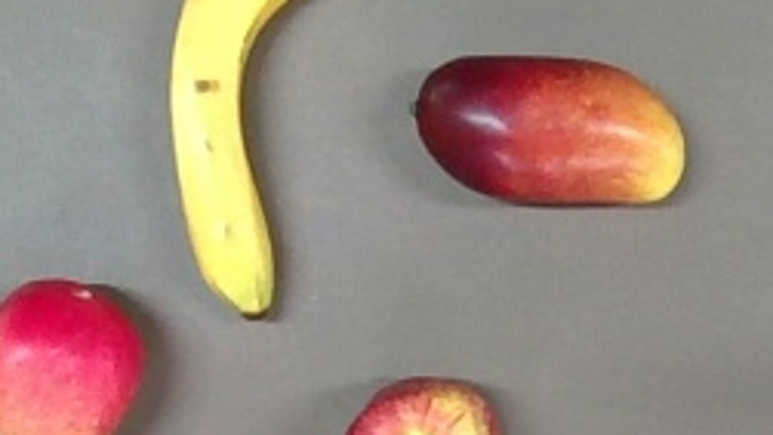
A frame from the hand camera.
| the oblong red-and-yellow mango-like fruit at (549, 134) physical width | 6.5 cm |
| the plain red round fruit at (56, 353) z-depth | 51.9 cm |
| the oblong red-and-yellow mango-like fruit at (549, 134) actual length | 11.7 cm |
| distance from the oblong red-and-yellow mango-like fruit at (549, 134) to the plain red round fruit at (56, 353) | 23.5 cm |
